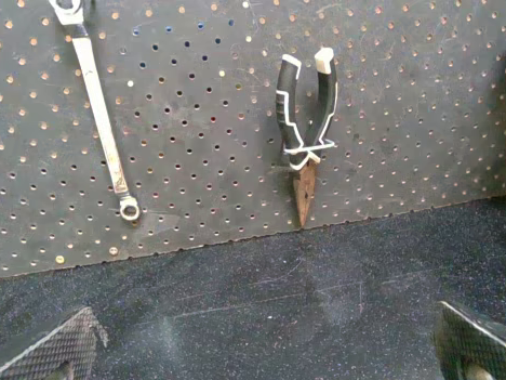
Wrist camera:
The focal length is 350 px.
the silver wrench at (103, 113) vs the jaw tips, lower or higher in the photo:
higher
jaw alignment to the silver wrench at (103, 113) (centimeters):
left 14.1, then up 0.6
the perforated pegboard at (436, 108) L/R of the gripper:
right
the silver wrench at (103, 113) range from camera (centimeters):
29.1
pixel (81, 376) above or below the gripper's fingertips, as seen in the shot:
below
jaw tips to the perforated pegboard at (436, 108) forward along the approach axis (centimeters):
29.2
